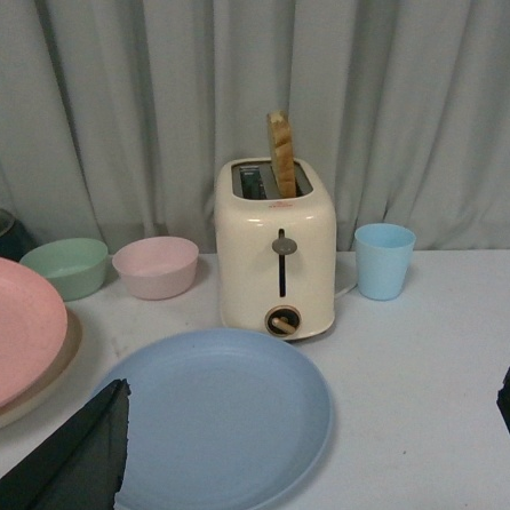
- Does the TCP fall short of the beige plate at pixel (38, 393) after 0.1 metres along its heading? (yes/no)
= Yes
- lateral delta fingertips to the blue plate at pixel (231, 406)
Answer in m. A rough figure will do. Digits only. Count right as positive.
= -0.04
- Need to align with the beige plate at pixel (38, 393): what's my horizontal and vertical correction, in m? A rough figure will do. Digits only. Positive means right and down.
= [-0.21, 0.23]
- Estimate how much forward motion is left before the fingertips draw even with the blue plate at pixel (231, 406). Answer in m. A rough figure will do. Digits only.
= 0.24
